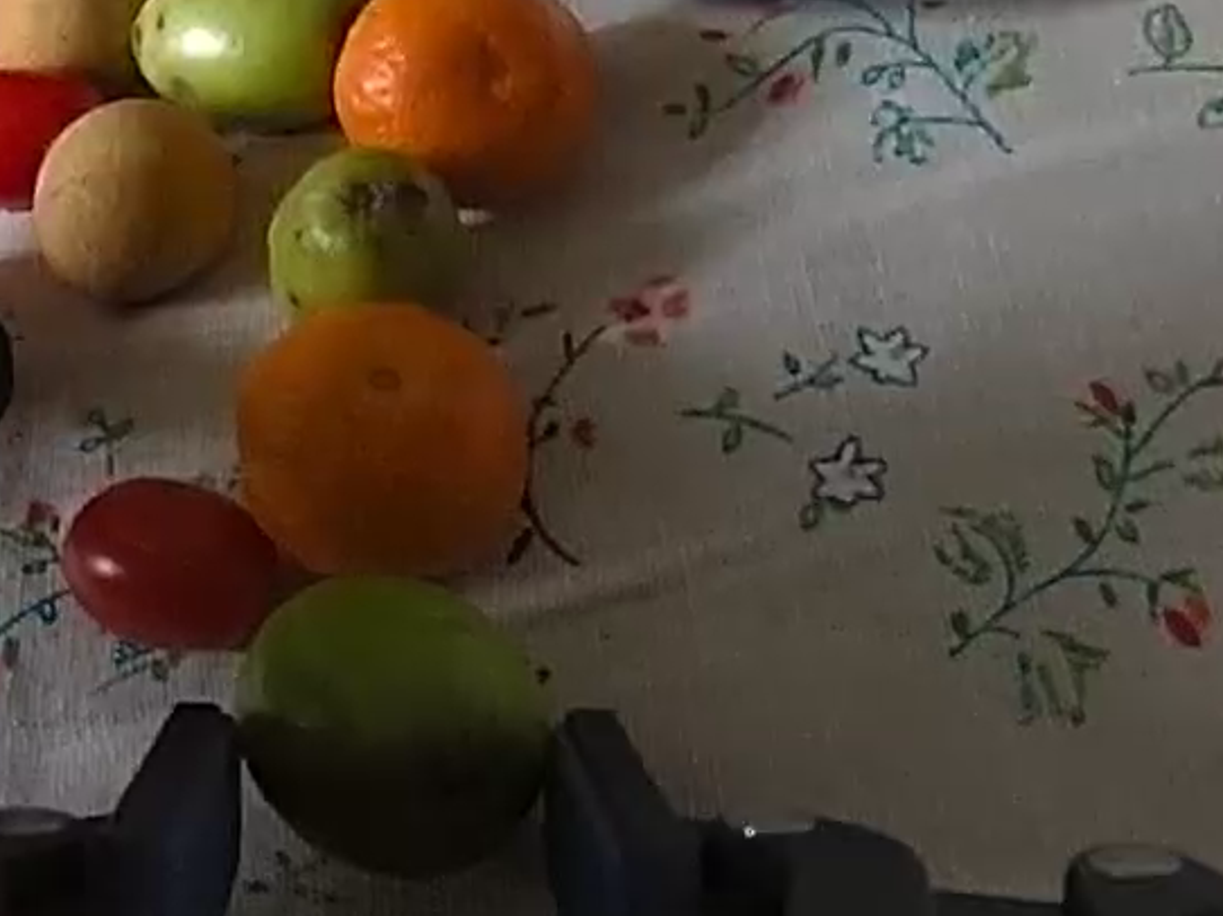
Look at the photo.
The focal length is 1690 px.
Once the image is turned upside down by a half-turn rotation, is the cherry tomato at <163, 562> on the left or right of the green fruit at <389, 714>? Answer: Right
If the image's left-right axis were kept as is, which side of the green fruit at <389, 714> would the cherry tomato at <163, 562> be on: left or right? Answer: Left
